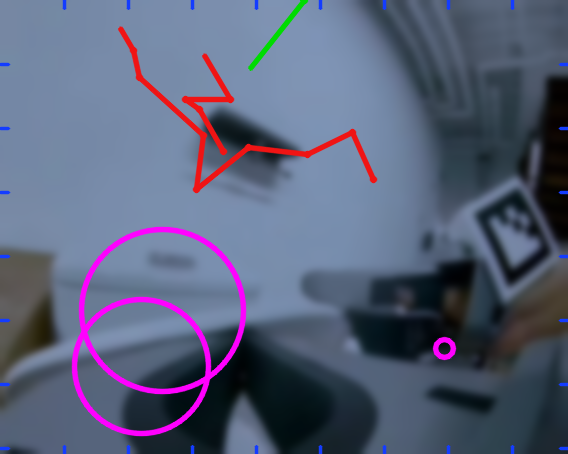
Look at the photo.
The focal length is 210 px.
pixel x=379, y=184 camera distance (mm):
1252
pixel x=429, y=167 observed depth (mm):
2165
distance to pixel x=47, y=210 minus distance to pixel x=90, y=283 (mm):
79
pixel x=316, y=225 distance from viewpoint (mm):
879
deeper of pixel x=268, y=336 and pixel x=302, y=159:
pixel x=302, y=159
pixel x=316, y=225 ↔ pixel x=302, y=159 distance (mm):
275
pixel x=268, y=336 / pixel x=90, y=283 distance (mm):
264
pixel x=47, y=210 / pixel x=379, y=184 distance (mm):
1485
